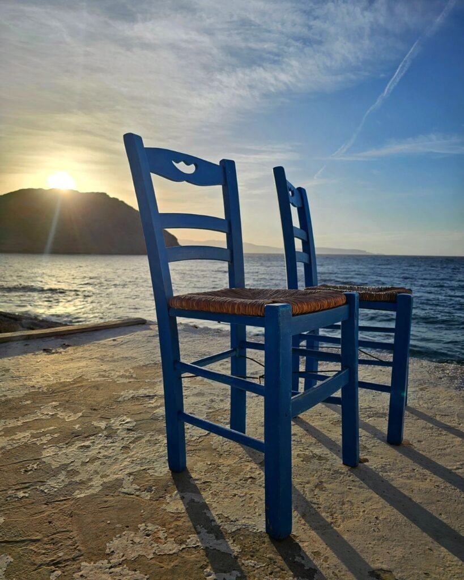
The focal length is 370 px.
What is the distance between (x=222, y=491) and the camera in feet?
3.96

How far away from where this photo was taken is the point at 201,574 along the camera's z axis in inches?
34.1

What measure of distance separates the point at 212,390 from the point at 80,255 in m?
70.9

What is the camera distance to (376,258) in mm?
66625

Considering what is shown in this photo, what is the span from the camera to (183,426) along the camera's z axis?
135 centimetres

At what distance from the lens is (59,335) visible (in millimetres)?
3346

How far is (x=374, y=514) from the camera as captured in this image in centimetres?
111

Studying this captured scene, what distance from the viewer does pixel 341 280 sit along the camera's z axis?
2534 cm

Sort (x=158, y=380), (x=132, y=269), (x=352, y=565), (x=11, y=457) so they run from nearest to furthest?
(x=352, y=565), (x=11, y=457), (x=158, y=380), (x=132, y=269)

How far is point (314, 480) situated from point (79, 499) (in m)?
0.78

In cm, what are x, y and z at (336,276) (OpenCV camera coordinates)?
(804, -103, 2858)

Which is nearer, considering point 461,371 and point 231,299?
point 231,299

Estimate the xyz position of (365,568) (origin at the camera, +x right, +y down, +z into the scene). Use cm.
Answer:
(32, 68, 90)

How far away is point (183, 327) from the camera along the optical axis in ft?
12.7

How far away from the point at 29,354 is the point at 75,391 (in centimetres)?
97

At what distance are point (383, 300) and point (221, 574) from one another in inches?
47.9

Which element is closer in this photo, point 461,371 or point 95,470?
point 95,470

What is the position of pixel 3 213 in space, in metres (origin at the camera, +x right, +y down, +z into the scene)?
(-41.27, -13.77, 67.00)

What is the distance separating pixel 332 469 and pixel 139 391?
45.5 inches

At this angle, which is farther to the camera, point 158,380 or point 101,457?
point 158,380

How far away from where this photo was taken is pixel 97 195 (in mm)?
79438

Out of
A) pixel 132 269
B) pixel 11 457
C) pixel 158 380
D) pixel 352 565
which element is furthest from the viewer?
pixel 132 269

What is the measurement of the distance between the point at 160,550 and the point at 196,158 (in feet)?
4.26
